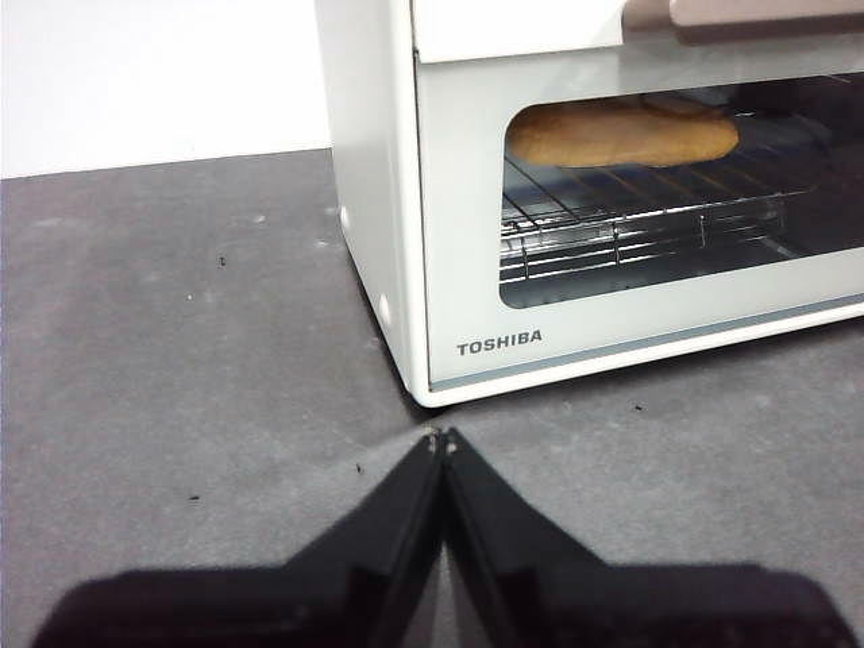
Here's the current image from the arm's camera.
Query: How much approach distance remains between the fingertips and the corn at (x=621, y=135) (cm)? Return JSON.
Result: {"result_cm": 25.4}
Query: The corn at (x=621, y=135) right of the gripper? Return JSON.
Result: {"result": true}
